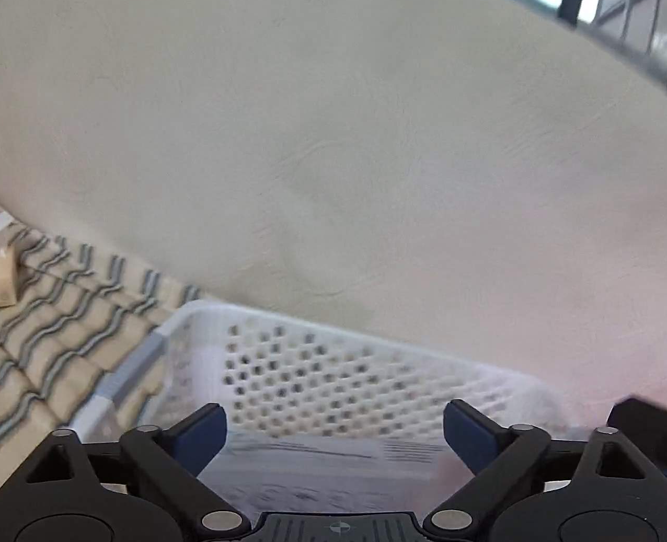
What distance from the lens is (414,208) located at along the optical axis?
0.39 m

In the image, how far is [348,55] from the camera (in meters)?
0.38

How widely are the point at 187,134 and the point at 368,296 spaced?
11.35 inches

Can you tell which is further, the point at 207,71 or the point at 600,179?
the point at 207,71

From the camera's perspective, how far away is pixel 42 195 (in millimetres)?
476

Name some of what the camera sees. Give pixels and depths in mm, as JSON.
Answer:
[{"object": "big cream-white cushion", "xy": [321, 158], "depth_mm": 403}, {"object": "striped cloth", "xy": [34, 313], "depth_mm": 373}, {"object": "white perforated plastic basket", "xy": [321, 370], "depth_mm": 283}]

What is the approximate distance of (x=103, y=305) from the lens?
1.373 feet

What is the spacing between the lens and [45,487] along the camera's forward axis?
54mm

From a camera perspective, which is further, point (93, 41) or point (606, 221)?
point (93, 41)

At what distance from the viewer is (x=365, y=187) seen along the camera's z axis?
15.74 inches

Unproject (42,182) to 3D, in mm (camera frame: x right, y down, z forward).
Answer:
(-455, -154, 473)

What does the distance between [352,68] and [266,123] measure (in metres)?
0.11

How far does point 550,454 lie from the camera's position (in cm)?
7.6

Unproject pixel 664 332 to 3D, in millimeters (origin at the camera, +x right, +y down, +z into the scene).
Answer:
(409, 62, 345)

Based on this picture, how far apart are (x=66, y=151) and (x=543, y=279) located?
2.141 feet

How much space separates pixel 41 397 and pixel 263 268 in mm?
285

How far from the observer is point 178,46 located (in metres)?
0.40
